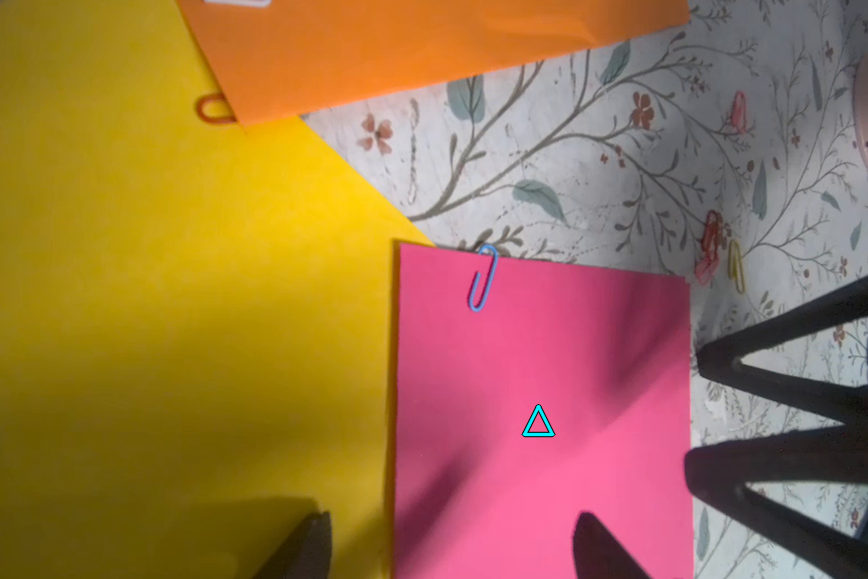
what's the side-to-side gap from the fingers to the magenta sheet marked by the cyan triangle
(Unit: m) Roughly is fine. To be in line with the magenta sheet marked by the cyan triangle, the fingertips should slide 0.03 metres right.
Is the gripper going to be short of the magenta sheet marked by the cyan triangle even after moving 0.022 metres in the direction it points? Yep
